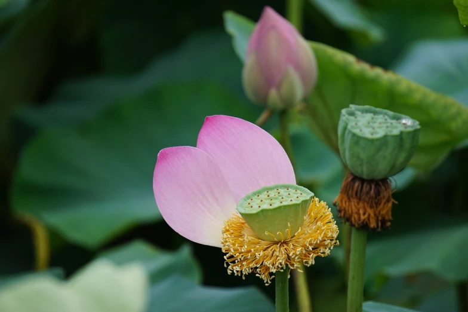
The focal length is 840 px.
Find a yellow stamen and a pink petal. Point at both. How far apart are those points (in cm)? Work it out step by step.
Yellow stamen: at (280, 250), depth: about 52.4 cm
Pink petal: at (192, 194), depth: about 54.2 cm
Gap across the image: about 6.5 cm
Depth gap = 54.2 - 52.4 = 1.8 cm
Total distance = sqrt(gap across the image^2 + depth gap^2) = sqrt(6.5^2 + 1.8^2) = 6.7 cm
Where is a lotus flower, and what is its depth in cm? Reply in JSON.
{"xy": [224, 185], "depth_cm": 55.0}
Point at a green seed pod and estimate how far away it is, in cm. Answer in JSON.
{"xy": [376, 141], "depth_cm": 54.8}
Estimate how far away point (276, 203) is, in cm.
51.3
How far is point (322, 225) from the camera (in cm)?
53.6
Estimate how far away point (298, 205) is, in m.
0.513
